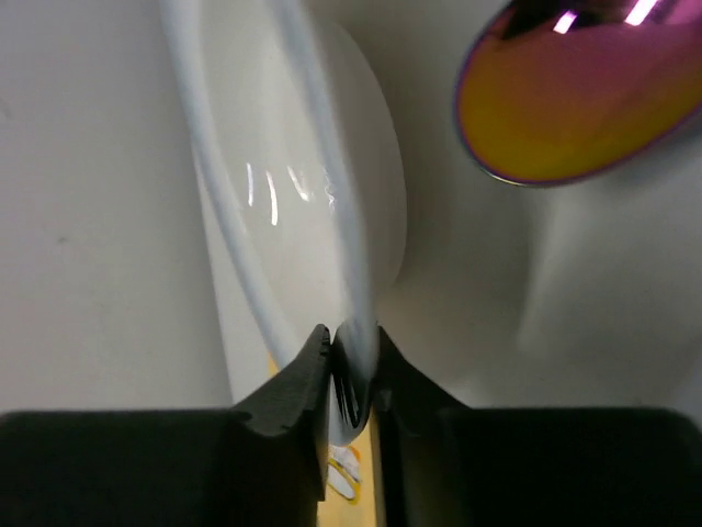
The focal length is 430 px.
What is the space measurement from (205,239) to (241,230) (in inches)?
12.49

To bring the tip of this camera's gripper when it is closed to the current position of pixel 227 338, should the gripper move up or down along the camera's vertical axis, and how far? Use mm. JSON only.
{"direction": "down", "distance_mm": 70}

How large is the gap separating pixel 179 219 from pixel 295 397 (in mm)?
469

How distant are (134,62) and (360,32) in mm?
334

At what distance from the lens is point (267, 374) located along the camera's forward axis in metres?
0.43

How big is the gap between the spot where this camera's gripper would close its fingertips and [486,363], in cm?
4.9

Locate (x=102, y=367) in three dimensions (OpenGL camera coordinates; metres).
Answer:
(-0.328, -0.130, -0.553)

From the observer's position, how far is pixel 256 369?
0.47 m

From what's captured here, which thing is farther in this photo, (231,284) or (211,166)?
(231,284)

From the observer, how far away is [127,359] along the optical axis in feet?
1.86

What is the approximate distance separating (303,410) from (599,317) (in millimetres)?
80

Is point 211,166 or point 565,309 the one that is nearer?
point 565,309

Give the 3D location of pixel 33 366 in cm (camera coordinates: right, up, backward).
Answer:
(-38.0, -11.7, -50.2)

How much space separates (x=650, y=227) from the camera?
0.09 meters

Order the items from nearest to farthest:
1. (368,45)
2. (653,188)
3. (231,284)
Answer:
1. (653,188)
2. (368,45)
3. (231,284)

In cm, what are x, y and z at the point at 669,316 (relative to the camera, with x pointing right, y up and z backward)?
(7.0, -1.1, -9.6)

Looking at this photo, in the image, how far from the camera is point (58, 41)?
0.36 metres

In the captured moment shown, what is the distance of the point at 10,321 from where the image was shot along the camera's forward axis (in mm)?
462

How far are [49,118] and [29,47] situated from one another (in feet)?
0.19

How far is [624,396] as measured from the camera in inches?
4.34

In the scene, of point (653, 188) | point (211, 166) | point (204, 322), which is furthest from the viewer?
point (204, 322)

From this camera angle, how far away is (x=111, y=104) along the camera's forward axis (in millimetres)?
408

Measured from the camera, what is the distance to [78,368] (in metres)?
0.54

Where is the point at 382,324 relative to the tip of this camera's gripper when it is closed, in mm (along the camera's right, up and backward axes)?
(14, -4, -57)

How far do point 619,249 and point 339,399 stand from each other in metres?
0.08

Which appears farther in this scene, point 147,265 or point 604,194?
point 147,265

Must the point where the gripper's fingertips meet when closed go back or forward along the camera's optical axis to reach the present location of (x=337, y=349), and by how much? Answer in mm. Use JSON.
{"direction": "back", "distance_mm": 23}
